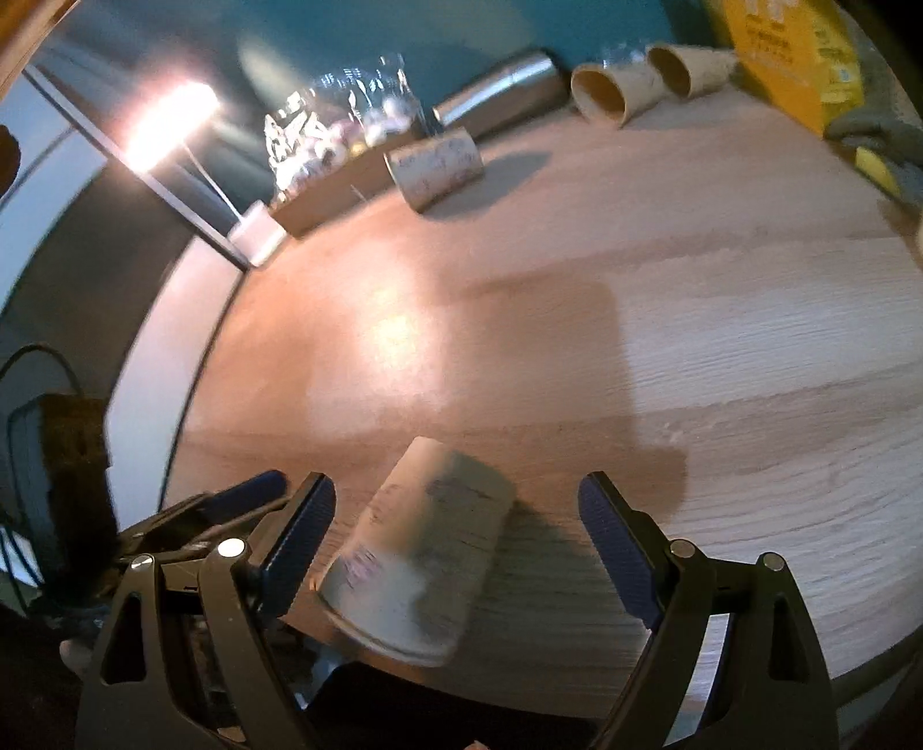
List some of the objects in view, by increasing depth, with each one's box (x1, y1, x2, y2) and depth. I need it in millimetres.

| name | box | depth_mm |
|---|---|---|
| paper cup | [385, 129, 484, 212] | 283 |
| cardboard box | [270, 123, 425, 238] | 386 |

